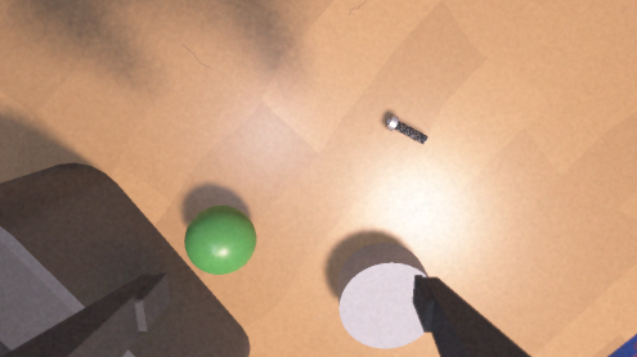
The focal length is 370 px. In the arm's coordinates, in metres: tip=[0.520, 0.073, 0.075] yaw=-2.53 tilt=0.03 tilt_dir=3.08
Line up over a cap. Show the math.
Cap: at (380, 296)
Spot straight below the gripper: (308, 174)
Error right in the image ~ 0.043 m
Error up in the image ~ -0.066 m
Image right, in the arm's axes = (cos(yaw), sin(yaw)) = (cos(-2.53), sin(-2.53)) = (-0.819, -0.574)
Image up, in the arm's axes = (-sin(yaw), cos(yaw)) = (0.574, -0.819)
Move = error right * image right + error up * image up = 0.043 * (-0.819, -0.574) + (-0.066) * (0.574, -0.819) = (-0.073, 0.029) m
Target = tip + move = (0.520, 0.073) + (-0.073, 0.029) = (0.447, 0.102) m
Distance to move = sqrt((-0.073)**2 + 0.029**2) = 0.079 m
Lined up already (within 0.02 m)? 0.079 >= 0.02, so no
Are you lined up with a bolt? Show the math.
Bolt: at (404, 129)
Spot straight below the gripper: (308, 174)
Error right in the image ~ 0.055 m
Error up in the image ~ 0.029 m
Image right, in the arm's axes = (cos(yaw), sin(yaw)) = (cos(-2.53), sin(-2.53)) = (-0.819, -0.574)
Image up, in the arm's axes = (-sin(yaw), cos(yaw)) = (0.574, -0.819)
Move = error right * image right + error up * image up = 0.055 * (-0.819, -0.574) + 0.029 * (0.574, -0.819) = (-0.028, -0.055) m
Target = tip + move = (0.520, 0.073) + (-0.028, -0.055) = (0.492, 0.018) m
Distance to move = sqrt((-0.028)**2 + (-0.055)**2) = 0.062 m
Lined up (within 0.02 m)? 0.062 >= 0.02, so no
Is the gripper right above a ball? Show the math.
Ball: at (220, 239)
Spot straight below the gripper: (308, 174)
Error right in the image ~ -0.046 m
Error up in the image ~ -0.027 m
Image right, in the arm's axes = (cos(yaw), sin(yaw)) = (cos(-2.53), sin(-2.53)) = (-0.819, -0.574)
Image up, in the arm's axes = (-sin(yaw), cos(yaw)) = (0.574, -0.819)
Move = error right * image right + error up * image up = -0.046 * (-0.819, -0.574) + (-0.027) * (0.574, -0.819) = (0.022, 0.049) m
Target = tip + move = (0.520, 0.073) + (0.022, 0.049) = (0.542, 0.122) m
Distance to move = sqrt(0.022**2 + 0.049**2) = 0.054 m
Lined up (within 0.02 m)? 0.054 >= 0.02, so no
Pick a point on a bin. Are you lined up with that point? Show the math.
Bin: at (81, 266)
Spot straight below the gripper: (308, 174)
Error right in the image ~ -0.101 m
Error up in the image ~ -0.028 m
Image right, in the arm's axes = (cos(yaw), sin(yaw)) = (cos(-2.53), sin(-2.53)) = (-0.819, -0.574)
Image up, in the arm's axes = (-sin(yaw), cos(yaw)) = (0.574, -0.819)
Move = error right * image right + error up * image up = -0.101 * (-0.819, -0.574) + (-0.028) * (0.574, -0.819) = (0.067, 0.081) m
Target = tip + move = (0.520, 0.073) + (0.067, 0.081) = (0.587, 0.154) m
Distance to move = sqrt(0.067**2 + 0.081**2) = 0.105 m
Lined up (within 0.02 m)? 0.105 >= 0.02, so no
